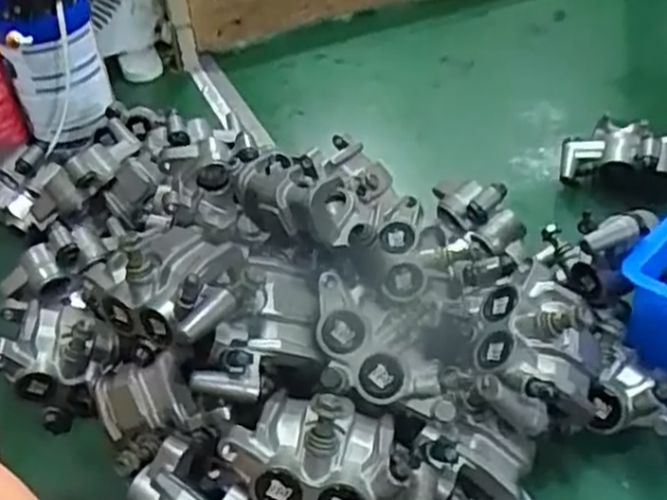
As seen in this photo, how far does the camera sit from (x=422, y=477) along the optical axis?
37.6cm

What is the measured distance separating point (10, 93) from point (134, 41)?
0.220m

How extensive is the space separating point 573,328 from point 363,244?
0.431 feet

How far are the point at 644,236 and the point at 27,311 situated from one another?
16.62 inches

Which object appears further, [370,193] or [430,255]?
[370,193]

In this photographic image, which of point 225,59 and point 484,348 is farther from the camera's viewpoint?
point 225,59

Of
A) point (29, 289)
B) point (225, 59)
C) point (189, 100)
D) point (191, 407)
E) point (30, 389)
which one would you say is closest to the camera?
point (191, 407)

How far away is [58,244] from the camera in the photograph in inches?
21.36

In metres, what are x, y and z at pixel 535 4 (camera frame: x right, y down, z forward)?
(0.273, -0.334, 1.016)

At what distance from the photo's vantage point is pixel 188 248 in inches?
16.93

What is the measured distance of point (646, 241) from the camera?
1.652 ft

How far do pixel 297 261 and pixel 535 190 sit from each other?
1.039 ft

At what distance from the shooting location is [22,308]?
0.508m

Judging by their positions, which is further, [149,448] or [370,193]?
[370,193]

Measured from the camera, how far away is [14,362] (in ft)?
1.543

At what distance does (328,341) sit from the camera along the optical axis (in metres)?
0.423

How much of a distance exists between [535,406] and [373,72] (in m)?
0.568

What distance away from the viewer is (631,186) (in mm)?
667

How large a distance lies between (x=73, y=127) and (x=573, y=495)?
598 mm

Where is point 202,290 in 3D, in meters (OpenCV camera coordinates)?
(-0.072, 0.022, 0.399)

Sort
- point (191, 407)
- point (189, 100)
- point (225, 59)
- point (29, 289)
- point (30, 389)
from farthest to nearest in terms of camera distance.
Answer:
point (225, 59)
point (189, 100)
point (29, 289)
point (30, 389)
point (191, 407)

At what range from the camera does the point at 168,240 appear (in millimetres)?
442

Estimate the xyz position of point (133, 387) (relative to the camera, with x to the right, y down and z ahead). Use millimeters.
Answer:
(-119, 82, 428)
